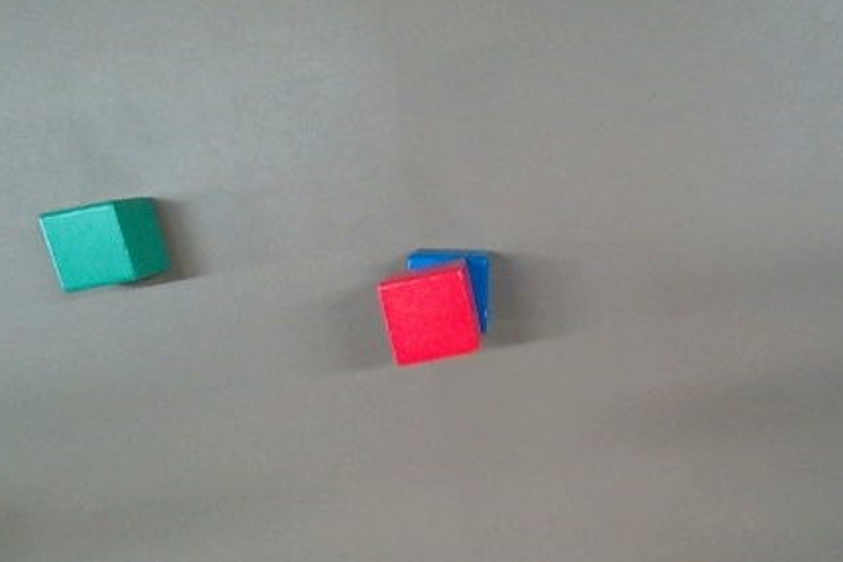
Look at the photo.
If I want to set a napkin beside the red block @ [428, 302] on the side away from the green cube @ [105, 243], which side of the red block @ [428, 302] is that in the image, left or right? Answer in JSON. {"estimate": "right"}
Suppose the picture is mirrored left-to-right. Is the red block @ [428, 302] then to the right or left of the green cube @ [105, 243]? Answer in JSON. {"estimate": "left"}
